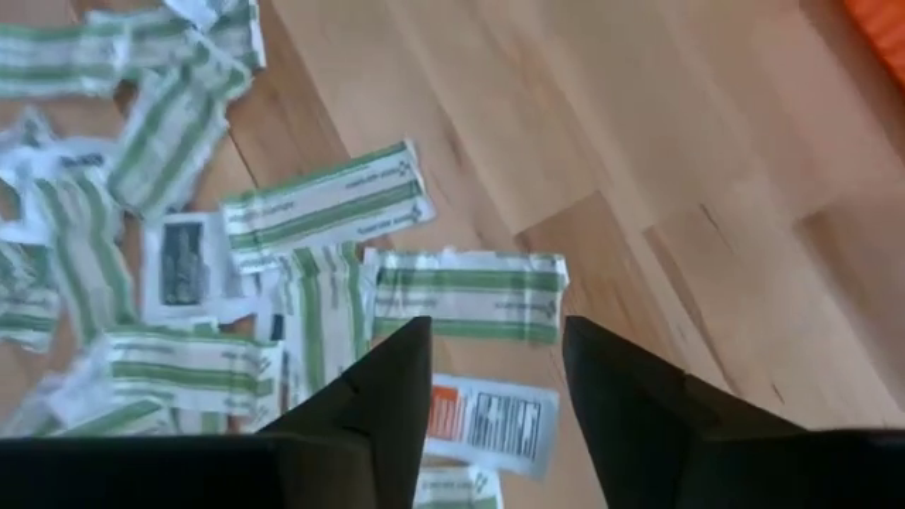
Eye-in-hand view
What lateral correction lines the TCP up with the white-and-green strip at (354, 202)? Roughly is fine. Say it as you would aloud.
Left by fifty-five millimetres.
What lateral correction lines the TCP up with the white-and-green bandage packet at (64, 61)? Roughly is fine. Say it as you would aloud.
Left by two hundred millimetres.
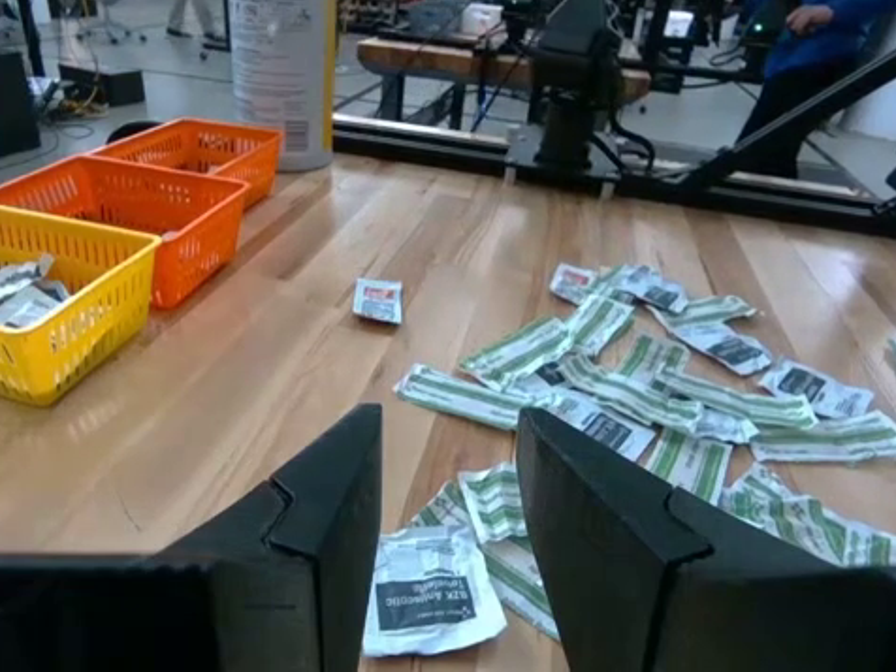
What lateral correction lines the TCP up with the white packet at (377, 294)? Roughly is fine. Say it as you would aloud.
Left by twenty-seven millimetres.
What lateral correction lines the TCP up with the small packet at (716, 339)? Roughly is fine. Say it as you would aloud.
Right by two hundred eight millimetres.
